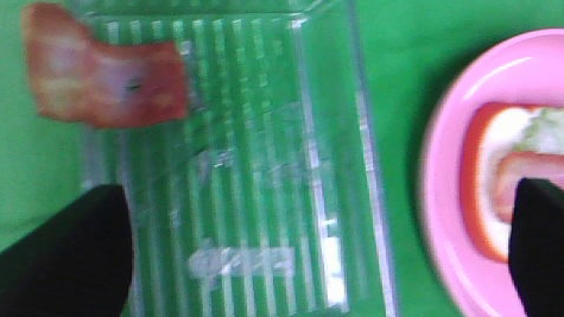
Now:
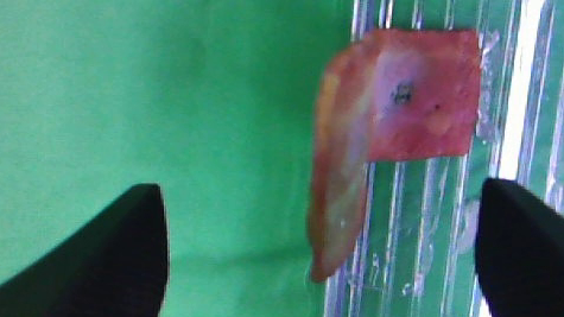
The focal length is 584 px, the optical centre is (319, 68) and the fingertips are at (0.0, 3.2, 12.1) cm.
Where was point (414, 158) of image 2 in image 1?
[149, 124]
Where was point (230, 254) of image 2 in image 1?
[24, 220]
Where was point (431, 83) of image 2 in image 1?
[151, 77]
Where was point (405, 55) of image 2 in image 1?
[129, 61]
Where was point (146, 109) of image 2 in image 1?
out of view
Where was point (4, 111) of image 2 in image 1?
out of view
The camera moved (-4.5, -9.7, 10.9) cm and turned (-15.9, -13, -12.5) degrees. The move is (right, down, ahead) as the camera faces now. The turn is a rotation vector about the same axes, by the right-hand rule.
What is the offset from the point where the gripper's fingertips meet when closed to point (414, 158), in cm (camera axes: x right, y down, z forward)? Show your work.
Same point in image 1: (149, 124)
Lens distortion: small
Corrected for the turn = (149, 124) rotated by (15.9, 13, 12.5) degrees = (294, -61)
Shift in y = -61 - 158 = -219 px
Pixels from centre = -61 - 68 = -129 px
Depth = (focal length × move down - pixels from centre × move ahead) / shift = (584 × (-9.7) - (-129) × 10.9) / (-219) = (-5664.8 - (-1406.1)) / (-219) = -4258.7 / (-219) = 19.4 cm
Right of the camera = (x - centre x) × depth / focal length = (414 - 319) × 19.4 / 584 = 3.2 cm
Down from the camera = (y - centre y) × depth / focal length = (158 - 68) × 19.4 / 584 = 3.0 cm
Offset = (right, down, depth) - fingertips = (3.2, 3.0, 19.4) - (0.0, 3.2, 12.1) = (3.2, -0.2, 7.3) cm
Would the fingertips close on that exact spot? no
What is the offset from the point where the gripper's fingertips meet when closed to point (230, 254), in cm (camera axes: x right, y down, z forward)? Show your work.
Same point in image 1: (24, 220)
Lens distortion: small
Corrected for the turn = (24, 220) rotated by (15.9, 13, 12.5) degrees = (173, 3)
Shift in y = 3 - 254 = -251 px
Pixels from centre = 3 - 68 = -65 px
Depth = (focal length × move down - pixels from centre × move ahead) / shift = (584 × (-9.7) - (-65) × 10.9) / (-251) = (-5664.8 - (-708.5)) / (-251) = -4956.3 / (-251) = 19.7 cm
Right of the camera = (x - centre x) × depth / focal length = (230 - 319) × 19.7 / 584 = -3.0 cm
Down from the camera = (y - centre y) × depth / focal length = (254 - 68) × 19.7 / 584 = 6.3 cm
Offset = (right, down, depth) - fingertips = (-3.0, 6.3, 19.7) - (0.0, 3.2, 12.1) = (-3.0, 3.1, 7.6) cm
Would the fingertips close on that exact spot? no
